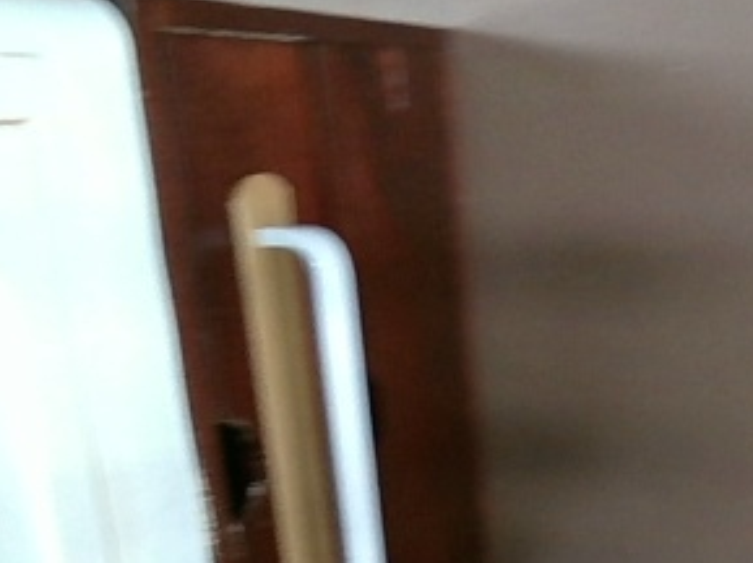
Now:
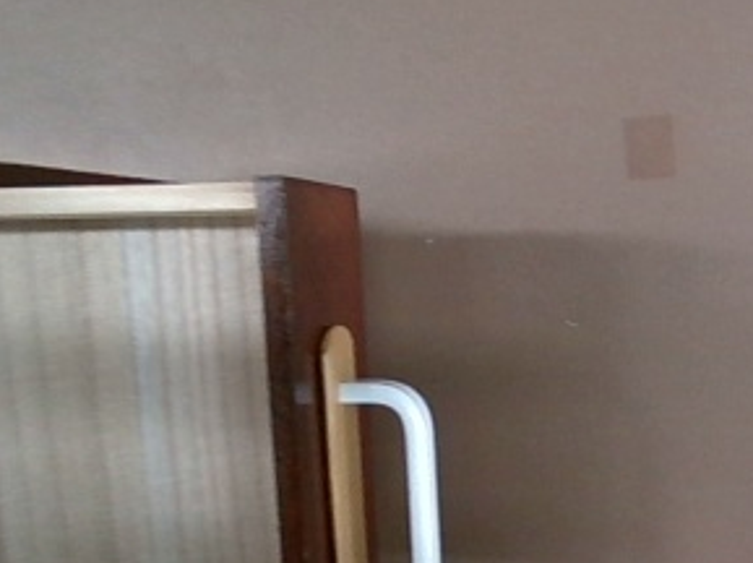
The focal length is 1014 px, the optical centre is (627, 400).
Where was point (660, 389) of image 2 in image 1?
out of view
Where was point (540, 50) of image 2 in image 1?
out of view
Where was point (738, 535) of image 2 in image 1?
out of view
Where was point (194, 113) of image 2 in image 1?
out of view
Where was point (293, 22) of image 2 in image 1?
out of view
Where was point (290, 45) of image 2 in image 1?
out of view
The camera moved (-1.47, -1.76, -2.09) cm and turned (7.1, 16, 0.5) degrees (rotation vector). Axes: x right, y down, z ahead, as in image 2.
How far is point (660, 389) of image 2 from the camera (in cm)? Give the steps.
In image 1: out of view, so can't triangulate
Estimated depth ≈ 50.5 cm
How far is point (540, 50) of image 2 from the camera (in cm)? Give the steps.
In image 1: out of view, so can't triangulate
Estimated depth ≈ 48.2 cm
